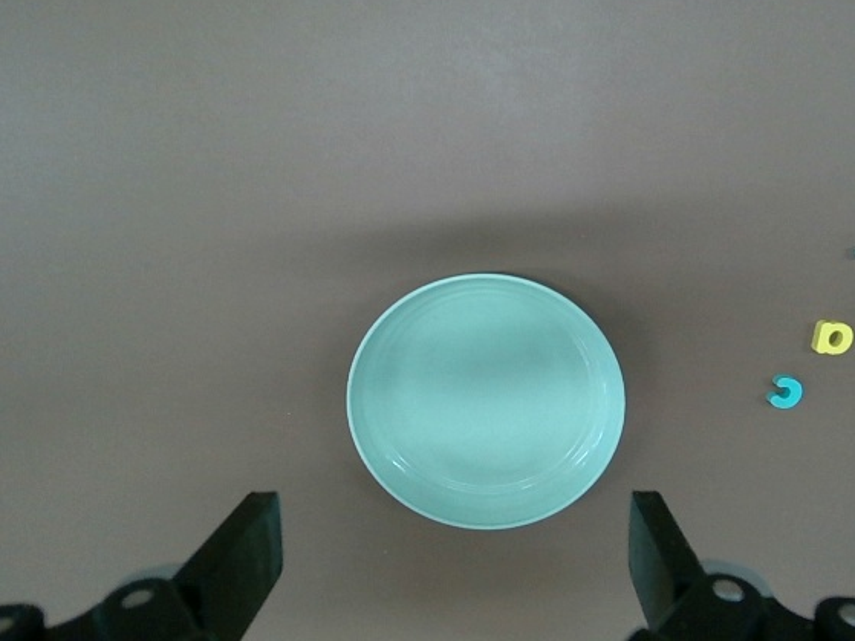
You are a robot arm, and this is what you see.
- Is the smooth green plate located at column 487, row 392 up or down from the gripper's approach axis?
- Down.
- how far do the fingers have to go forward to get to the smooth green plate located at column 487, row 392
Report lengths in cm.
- Approximately 27.3 centimetres.
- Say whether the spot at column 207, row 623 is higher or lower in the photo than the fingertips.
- Lower.
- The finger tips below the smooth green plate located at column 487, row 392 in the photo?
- Yes.
